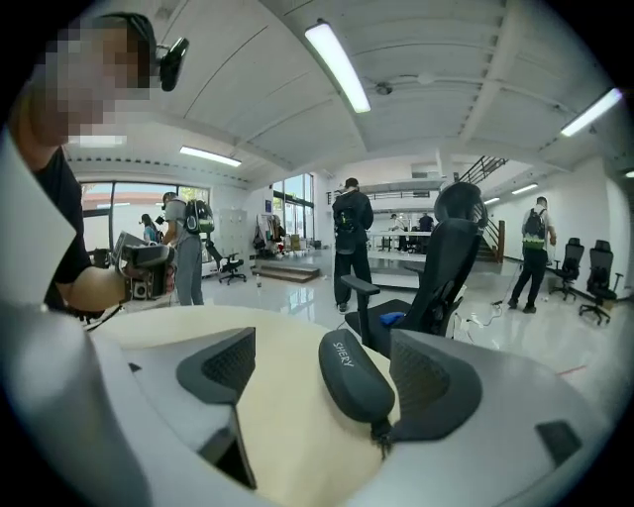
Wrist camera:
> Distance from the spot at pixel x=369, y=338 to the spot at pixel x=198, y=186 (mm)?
Roughly 4963 millimetres.
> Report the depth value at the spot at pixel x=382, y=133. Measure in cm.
212.5 centimetres or so.
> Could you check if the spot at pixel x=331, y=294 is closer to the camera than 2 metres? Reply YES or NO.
NO.
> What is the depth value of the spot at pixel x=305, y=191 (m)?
Depth: 6.369 metres.
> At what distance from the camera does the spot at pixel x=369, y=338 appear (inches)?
Depth: 26.0 inches.
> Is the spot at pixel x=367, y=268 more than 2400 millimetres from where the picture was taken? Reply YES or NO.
NO.
